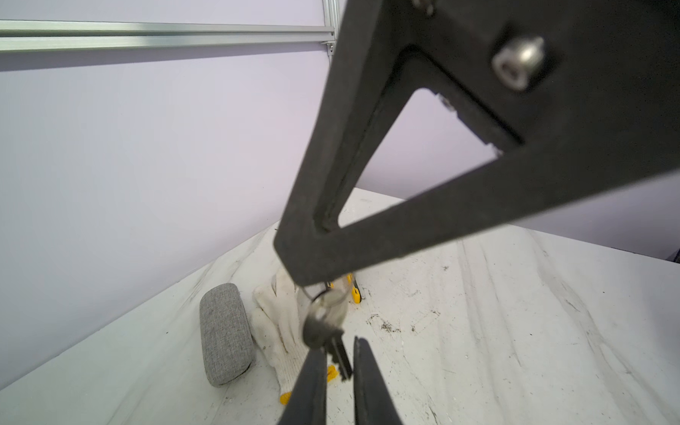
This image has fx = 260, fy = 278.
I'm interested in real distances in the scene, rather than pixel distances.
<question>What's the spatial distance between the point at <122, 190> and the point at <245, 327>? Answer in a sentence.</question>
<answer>I get 11.9 inches.</answer>
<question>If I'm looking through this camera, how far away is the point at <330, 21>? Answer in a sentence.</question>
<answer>I'd estimate 25.7 inches.</answer>
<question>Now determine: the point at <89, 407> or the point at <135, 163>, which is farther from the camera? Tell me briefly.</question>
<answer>Looks like the point at <135, 163>.</answer>
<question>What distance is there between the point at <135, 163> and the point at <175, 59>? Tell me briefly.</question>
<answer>Roughly 7.1 inches.</answer>
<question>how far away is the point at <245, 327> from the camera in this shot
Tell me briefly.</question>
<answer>13.9 inches.</answer>
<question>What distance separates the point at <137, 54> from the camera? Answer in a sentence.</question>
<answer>The camera is 15.7 inches from the point at <137, 54>.</answer>
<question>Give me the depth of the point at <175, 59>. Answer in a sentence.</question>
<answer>That's 17.3 inches.</answer>
